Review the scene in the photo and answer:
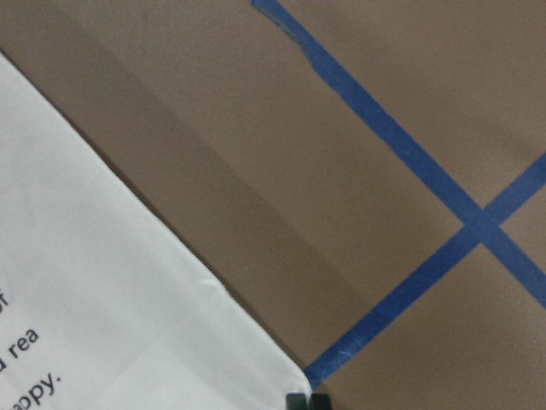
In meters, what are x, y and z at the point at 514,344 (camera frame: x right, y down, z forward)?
(0.104, 0.061, 0.171)

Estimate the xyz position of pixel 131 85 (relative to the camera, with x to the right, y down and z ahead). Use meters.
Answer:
(-0.068, -0.056, 0.188)

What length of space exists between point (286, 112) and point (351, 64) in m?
0.036

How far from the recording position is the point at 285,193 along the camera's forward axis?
0.181 metres

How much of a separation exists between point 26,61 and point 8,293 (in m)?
0.114

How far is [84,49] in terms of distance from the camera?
190 millimetres

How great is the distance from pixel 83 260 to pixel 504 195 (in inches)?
7.62

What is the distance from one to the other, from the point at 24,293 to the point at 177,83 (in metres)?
0.125

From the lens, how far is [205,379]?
0.179 metres

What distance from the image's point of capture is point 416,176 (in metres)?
0.174

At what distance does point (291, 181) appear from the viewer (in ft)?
0.591

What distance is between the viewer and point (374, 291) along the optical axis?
177 millimetres

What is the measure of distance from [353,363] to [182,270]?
0.089 metres

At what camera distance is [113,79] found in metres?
0.189

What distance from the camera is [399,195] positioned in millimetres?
175

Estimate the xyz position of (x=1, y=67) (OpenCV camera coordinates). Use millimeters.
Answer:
(-134, -67, 192)

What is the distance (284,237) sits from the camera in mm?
181

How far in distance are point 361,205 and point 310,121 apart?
0.145ft
